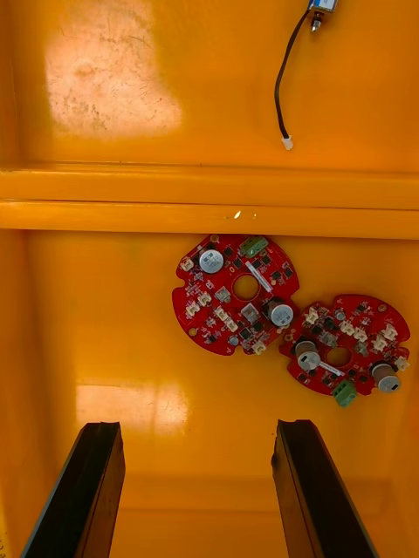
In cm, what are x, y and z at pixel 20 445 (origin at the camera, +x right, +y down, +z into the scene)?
(-13.5, 13.1, 25.3)

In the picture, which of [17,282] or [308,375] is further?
[308,375]

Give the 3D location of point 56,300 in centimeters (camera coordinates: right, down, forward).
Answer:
(-10.8, 2.2, 25.5)

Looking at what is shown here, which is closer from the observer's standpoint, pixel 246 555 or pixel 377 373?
pixel 377 373

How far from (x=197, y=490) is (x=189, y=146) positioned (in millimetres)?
291

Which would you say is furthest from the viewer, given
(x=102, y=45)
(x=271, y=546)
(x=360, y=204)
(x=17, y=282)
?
(x=271, y=546)

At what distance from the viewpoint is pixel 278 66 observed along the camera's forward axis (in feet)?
0.703

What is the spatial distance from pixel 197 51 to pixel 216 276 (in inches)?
5.72

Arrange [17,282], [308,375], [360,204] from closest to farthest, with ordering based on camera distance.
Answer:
1. [360,204]
2. [17,282]
3. [308,375]

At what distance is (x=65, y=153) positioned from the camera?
0.228 m

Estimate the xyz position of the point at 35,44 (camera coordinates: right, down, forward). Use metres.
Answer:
(-0.103, -0.141, 0.211)

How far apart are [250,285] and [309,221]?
0.083 metres

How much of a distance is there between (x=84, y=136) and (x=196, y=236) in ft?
0.328

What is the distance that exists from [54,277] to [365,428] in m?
0.280

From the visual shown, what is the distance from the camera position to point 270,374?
0.895ft

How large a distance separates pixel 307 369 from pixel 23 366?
8.17 inches

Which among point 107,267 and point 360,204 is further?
point 107,267

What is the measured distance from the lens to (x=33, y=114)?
222mm

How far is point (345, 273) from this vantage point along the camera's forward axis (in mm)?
250

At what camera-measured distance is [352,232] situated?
0.589 ft

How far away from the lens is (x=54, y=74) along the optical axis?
0.707ft

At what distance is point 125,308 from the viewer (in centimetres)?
25.7

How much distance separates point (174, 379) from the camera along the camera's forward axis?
274 millimetres
